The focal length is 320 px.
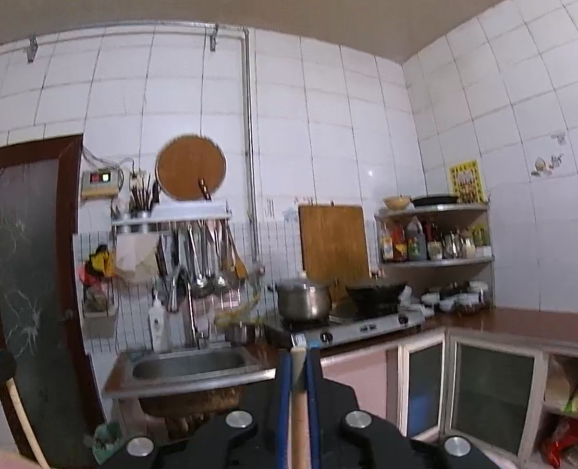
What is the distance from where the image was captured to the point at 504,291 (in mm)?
1630

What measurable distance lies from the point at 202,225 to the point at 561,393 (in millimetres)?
1832

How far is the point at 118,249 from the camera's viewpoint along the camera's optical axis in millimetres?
1272

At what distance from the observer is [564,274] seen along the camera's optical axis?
49.39 inches

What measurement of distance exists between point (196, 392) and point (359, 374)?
690 millimetres

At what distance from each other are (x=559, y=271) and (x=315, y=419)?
1.909 m

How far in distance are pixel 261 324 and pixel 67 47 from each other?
2.059 metres

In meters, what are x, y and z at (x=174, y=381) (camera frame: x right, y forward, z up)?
(-0.390, 0.951, -0.486)

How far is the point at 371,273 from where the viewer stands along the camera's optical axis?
1.964m

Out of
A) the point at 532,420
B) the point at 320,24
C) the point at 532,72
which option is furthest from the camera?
the point at 320,24

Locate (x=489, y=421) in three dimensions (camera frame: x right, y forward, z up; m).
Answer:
(0.957, 1.108, -0.858)

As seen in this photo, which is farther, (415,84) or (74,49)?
(415,84)

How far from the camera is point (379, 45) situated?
2.130m

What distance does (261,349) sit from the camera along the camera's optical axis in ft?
4.365

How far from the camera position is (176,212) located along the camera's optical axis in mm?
1501

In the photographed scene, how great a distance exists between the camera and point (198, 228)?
1.538 meters

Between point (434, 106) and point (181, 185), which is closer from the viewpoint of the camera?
point (181, 185)

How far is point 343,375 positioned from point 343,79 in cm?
192.1

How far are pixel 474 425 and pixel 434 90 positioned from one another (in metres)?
2.240

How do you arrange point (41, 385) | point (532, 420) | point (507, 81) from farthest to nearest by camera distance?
1. point (507, 81)
2. point (41, 385)
3. point (532, 420)

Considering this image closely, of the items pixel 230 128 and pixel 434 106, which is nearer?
pixel 230 128

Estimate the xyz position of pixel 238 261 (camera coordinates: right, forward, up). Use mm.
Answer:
(-252, 1584, -132)

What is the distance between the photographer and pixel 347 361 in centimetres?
124.1
